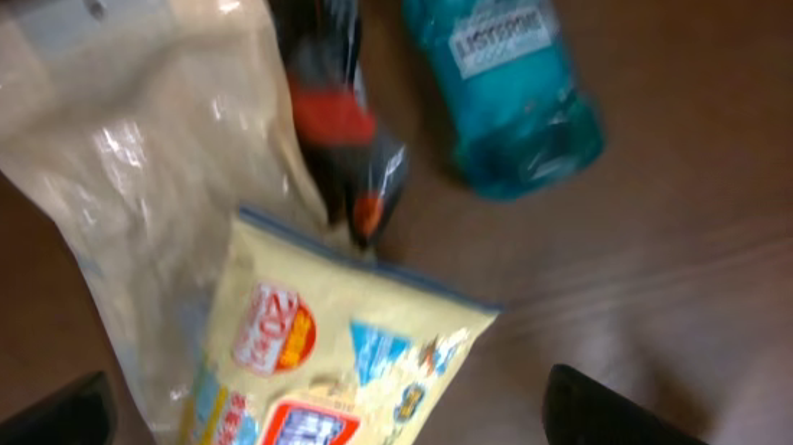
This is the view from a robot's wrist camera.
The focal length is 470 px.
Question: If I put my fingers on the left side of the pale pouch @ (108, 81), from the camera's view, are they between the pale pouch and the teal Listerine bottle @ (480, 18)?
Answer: No

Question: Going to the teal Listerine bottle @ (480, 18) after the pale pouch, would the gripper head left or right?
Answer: Right

